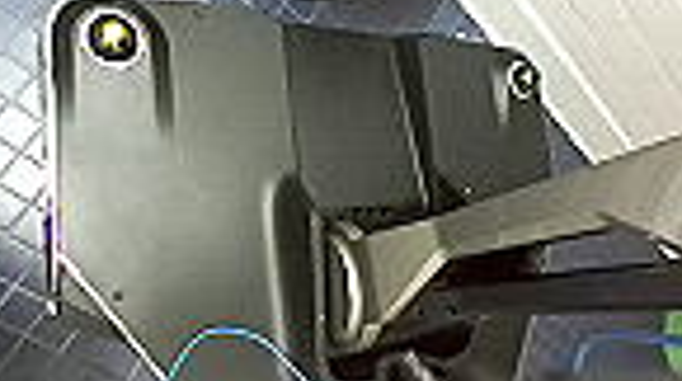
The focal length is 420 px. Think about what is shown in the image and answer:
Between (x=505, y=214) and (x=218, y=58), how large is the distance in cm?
32.0

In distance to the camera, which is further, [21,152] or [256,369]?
[21,152]

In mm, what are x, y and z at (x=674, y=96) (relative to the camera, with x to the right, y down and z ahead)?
(719, -202, 943)

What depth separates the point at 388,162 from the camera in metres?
0.543

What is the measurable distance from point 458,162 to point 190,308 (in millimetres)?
373

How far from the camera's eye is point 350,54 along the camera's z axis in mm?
564

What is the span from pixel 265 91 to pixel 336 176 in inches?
5.01

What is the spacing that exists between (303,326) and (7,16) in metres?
0.601

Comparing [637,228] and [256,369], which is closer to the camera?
[637,228]

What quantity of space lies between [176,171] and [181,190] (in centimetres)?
1.9

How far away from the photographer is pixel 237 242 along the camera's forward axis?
0.409 m

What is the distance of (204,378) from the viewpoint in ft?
1.231

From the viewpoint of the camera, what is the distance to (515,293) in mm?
267

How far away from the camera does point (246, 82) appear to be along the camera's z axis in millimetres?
442

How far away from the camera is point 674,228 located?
18.7cm

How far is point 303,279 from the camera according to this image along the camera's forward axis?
41.0 centimetres

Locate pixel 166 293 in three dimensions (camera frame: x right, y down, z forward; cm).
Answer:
(-15.8, 9.4, 37.2)

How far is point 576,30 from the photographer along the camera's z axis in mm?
932

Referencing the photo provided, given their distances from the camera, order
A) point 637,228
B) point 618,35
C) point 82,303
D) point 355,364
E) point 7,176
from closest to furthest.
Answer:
point 637,228
point 82,303
point 355,364
point 7,176
point 618,35

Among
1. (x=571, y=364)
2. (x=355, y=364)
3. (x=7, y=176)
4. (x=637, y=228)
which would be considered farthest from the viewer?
(x=571, y=364)

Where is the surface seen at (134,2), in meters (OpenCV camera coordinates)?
(-0.197, -0.179, 0.399)

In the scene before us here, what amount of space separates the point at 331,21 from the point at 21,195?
594mm

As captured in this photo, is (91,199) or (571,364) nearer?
(91,199)
